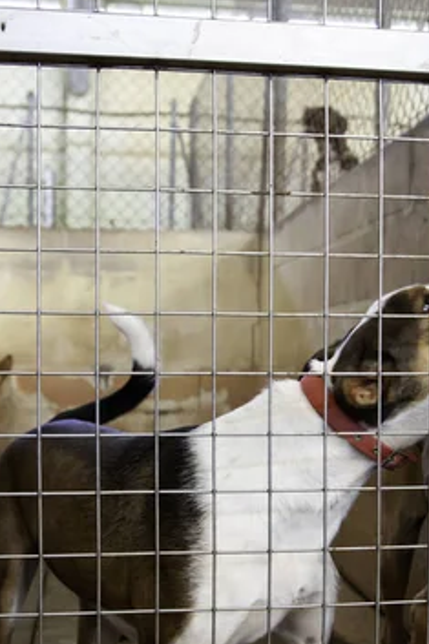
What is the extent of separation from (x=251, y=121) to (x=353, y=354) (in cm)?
669

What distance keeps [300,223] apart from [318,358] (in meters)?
4.15

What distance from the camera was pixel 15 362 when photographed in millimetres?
7135

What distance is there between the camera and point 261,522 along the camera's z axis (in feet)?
6.93

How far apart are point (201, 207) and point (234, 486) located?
7070 millimetres

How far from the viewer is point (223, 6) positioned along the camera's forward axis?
384 inches

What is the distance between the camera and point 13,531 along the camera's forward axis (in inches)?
111

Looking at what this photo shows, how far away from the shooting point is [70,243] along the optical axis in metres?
7.63

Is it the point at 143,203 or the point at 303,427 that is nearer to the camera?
the point at 303,427

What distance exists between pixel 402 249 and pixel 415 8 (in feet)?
5.37

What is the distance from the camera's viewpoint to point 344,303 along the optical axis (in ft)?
15.9

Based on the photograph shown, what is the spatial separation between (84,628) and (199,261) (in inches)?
178

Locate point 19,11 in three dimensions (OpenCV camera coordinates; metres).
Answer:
(-0.31, -0.49, 1.65)

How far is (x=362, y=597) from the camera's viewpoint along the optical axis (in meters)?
3.76

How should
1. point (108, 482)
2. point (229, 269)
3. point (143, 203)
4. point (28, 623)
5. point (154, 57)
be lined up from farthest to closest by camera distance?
1. point (143, 203)
2. point (229, 269)
3. point (28, 623)
4. point (108, 482)
5. point (154, 57)

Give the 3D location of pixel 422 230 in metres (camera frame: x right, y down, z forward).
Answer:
(0.79, -0.34, 3.77)

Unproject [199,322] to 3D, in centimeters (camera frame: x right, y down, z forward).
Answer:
(-10, 0, 722)

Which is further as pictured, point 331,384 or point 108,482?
point 108,482

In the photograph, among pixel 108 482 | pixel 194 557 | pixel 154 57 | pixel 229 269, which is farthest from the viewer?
pixel 229 269

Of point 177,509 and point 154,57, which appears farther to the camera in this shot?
point 177,509

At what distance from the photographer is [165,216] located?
8.86 meters

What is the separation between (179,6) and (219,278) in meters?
4.01

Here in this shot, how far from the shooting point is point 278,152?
7341mm
